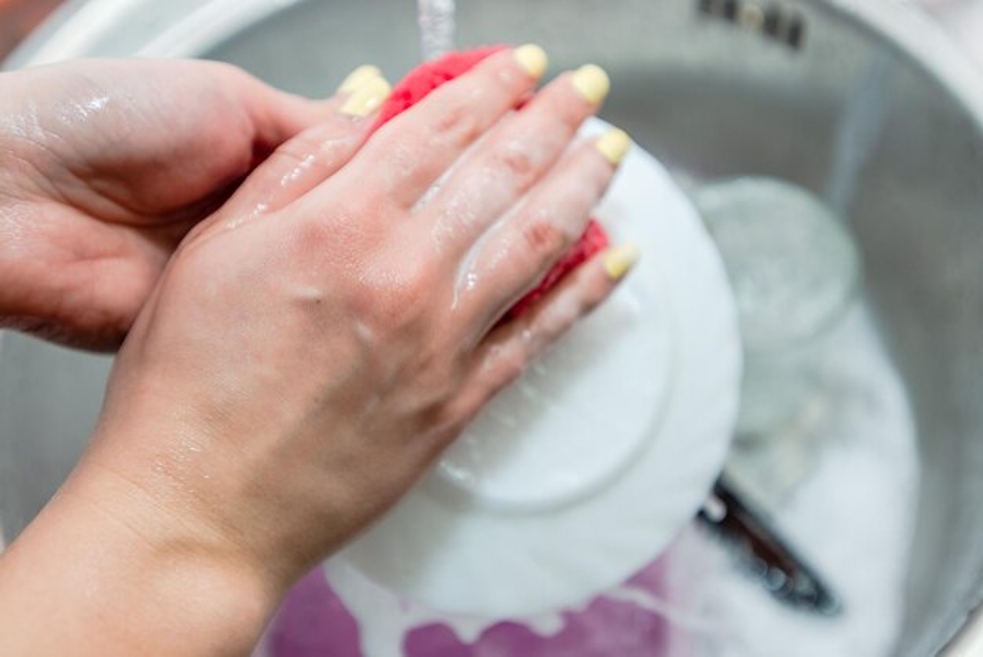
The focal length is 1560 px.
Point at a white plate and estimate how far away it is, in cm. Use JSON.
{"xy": [583, 437], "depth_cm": 54.3}
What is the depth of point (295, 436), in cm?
47.0
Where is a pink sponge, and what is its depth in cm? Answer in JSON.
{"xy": [446, 74], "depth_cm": 52.1}
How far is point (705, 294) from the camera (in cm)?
56.2
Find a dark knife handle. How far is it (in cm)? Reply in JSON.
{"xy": [767, 552], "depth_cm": 64.3}
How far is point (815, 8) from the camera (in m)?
0.60
